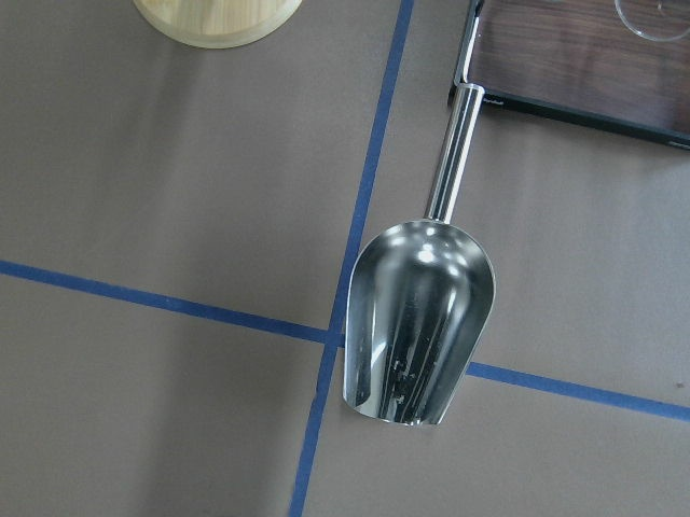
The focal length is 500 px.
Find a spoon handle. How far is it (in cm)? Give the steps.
Position in the image: (470, 94)
Edges: (437, 219), (472, 84)
Size in pixels = √((472 - 437)² + (219 - 84)²) = 139 px
Real size ≈ 9.2 cm
Distance from the camera = focal length · real size / size in pixels = 500 · 9.2 / 139 = 33.1 cm
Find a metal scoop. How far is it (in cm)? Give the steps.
Position in the image: (421, 298)
Edges: (378, 236), (493, 274)
Size in pixels = √((493 - 378)² + (274 - 236)²) = 121 px
Real size ≈ 8.1 cm
Distance from the camera = focal length · real size / size in pixels = 500 · 8.1 / 121 = 33.5 cm
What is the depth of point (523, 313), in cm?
37.3
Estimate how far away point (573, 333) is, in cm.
37.2
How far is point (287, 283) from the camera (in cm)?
37.4
